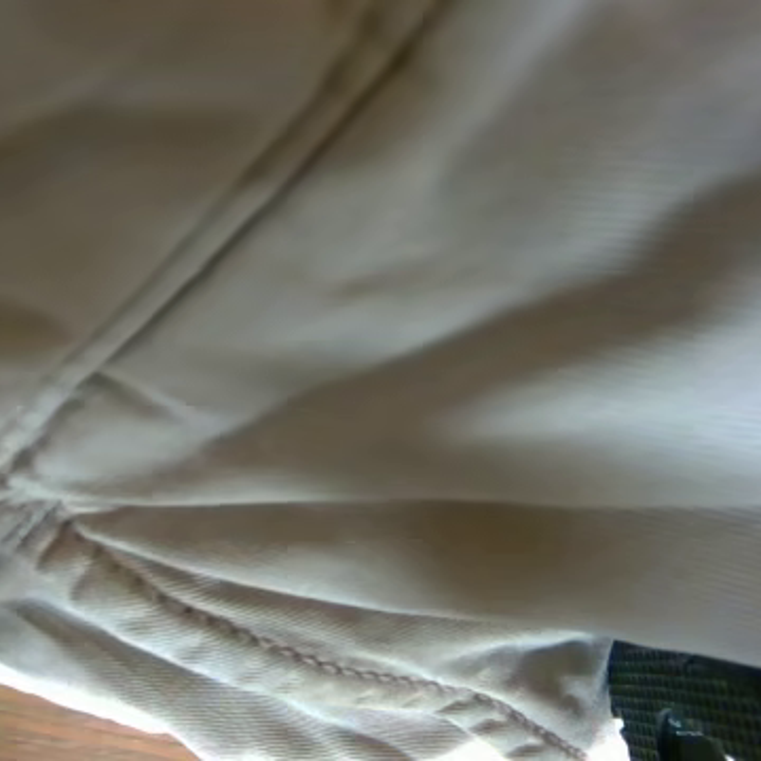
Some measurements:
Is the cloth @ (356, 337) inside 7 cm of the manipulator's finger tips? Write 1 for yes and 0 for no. 1
